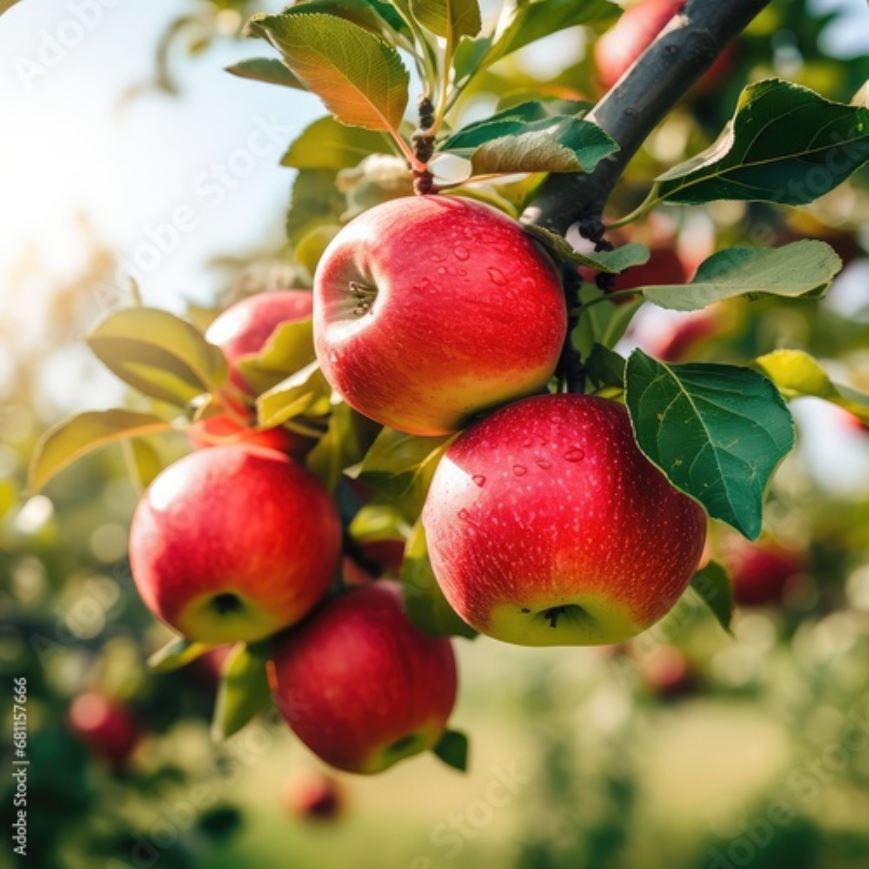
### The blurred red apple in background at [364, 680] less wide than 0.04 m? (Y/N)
N

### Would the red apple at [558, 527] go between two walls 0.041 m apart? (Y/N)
N

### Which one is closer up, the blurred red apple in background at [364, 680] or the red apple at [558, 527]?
The red apple

